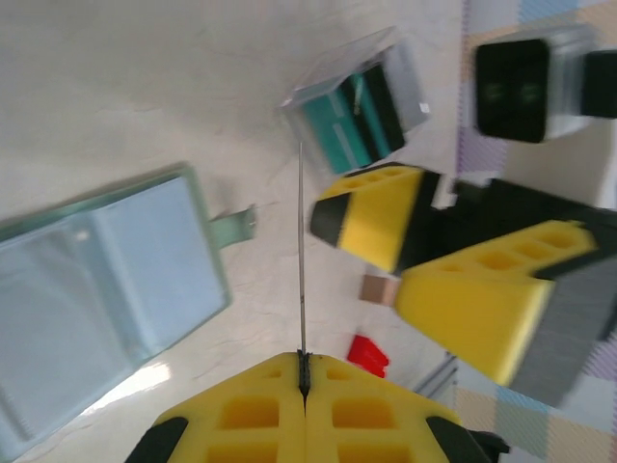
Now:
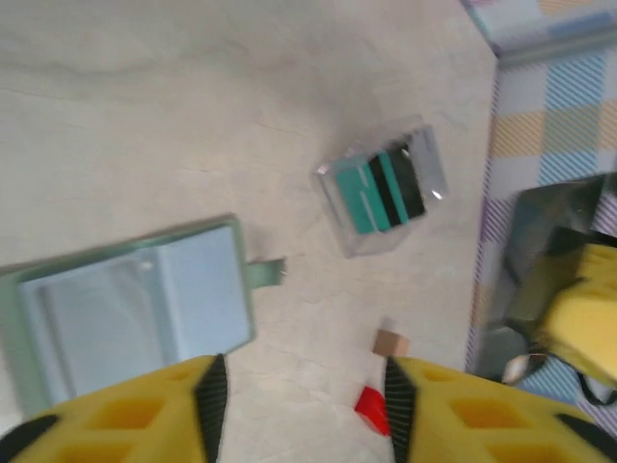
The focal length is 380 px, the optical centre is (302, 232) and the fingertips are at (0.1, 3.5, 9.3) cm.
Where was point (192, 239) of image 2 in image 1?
[136, 197]
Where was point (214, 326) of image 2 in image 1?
[180, 297]
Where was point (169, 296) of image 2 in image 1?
[118, 269]
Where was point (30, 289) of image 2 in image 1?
out of view
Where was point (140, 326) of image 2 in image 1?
[85, 311]
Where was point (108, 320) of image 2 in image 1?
[39, 310]
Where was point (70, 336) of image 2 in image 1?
out of view
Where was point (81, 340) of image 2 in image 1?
[4, 342]
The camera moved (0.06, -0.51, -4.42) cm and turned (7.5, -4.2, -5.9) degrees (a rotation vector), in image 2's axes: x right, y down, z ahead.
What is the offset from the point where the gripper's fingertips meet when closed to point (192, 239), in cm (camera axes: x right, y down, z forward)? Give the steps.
Match in image 1: (136, 197)
Lens distortion: small
Corrected for the turn = (136, 197) rotated by (-7.5, 4.2, 5.9) degrees = (171, 232)
Shift in x = 171 - 192 = -21 px
Pixels from centre = 171 - 302 = -131 px
Depth = (focal length * move right - pixels from centre * move ahead) / shift = (380 * 0.06 - (-131) * (-4.42)) / (-21) = (22.8 - 579.02) / (-21) = -556.22 / (-21) = 26.5 cm
Right of the camera = (x - centre x) * depth / focal length = (192 - 302) * 26.5 / 380 = -7.7 cm
Down from the camera = (y - centre y) * depth / focal length = (239 - 232) * 26.5 / 380 = 0.5 cm
Offset = (right, down, depth) - fingertips = (-7.7, 0.5, 26.5) - (0.1, 3.5, 9.3) = (-7.8, -3.0, 17.2) cm
If I closed now, would that point be between the fingertips? no
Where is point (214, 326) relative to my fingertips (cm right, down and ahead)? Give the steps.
Match in image 1: (180, 297)
Lens distortion: small
Corrected for the turn = (180, 297) rotated by (-7.5, 4.2, 5.9) degrees = (198, 336)
Shift in x = 198 - 214 = -16 px
Pixels from centre = 198 - 302 = -104 px
Depth = (focal length * move right - pixels from centre * move ahead) / shift = (380 * 0.06 - (-104) * (-4.42)) / (-16) = (22.8 - 459.68) / (-16) = -436.88 / (-16) = 27.3 cm
Right of the camera = (x - centre x) * depth / focal length = (214 - 302) * 27.3 / 380 = -6.3 cm
Down from the camera = (y - centre y) * depth / focal length = (326 - 232) * 27.3 / 380 = 6.8 cm
Offset = (right, down, depth) - fingertips = (-6.3, 6.8, 27.3) - (0.1, 3.5, 9.3) = (-6.4, 3.3, 18.0) cm
If I closed now, would that point be between the fingertips? no
